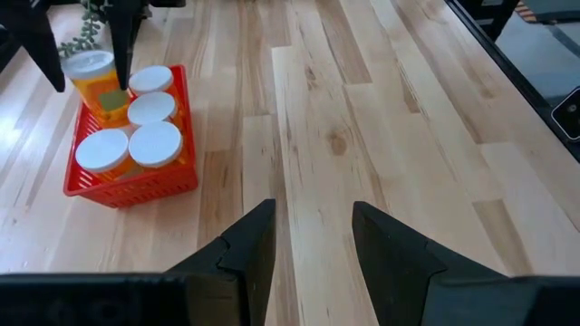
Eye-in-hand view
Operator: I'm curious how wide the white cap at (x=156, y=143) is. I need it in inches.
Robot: 1.7 in
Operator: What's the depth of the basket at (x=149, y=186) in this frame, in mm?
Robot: 269 mm
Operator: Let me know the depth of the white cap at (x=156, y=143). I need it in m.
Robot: 0.256 m
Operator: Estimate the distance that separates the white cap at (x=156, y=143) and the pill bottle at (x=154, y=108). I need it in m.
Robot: 0.048 m
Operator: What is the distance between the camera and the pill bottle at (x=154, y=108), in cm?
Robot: 28.3 cm
